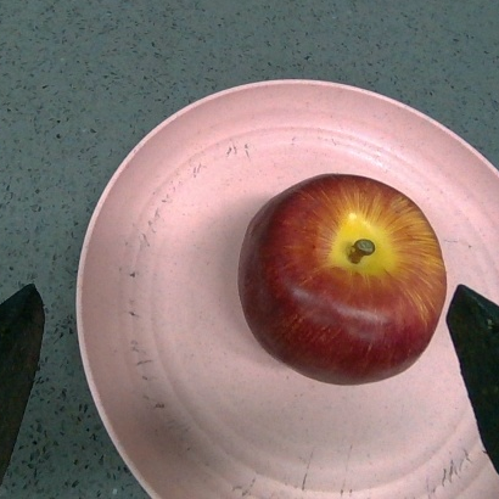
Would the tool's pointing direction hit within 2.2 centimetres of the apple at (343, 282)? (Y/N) N
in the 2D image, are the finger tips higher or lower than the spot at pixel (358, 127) lower
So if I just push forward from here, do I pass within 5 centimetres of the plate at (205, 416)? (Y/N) N
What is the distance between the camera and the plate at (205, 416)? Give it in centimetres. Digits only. 20.4
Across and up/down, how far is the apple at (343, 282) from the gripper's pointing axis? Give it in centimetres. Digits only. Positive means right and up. [3.9, -3.4]
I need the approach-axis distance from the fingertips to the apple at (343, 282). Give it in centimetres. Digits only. 5.0
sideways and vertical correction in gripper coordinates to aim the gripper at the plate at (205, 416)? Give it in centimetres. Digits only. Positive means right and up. [-0.6, -10.9]
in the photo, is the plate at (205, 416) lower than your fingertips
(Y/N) Y
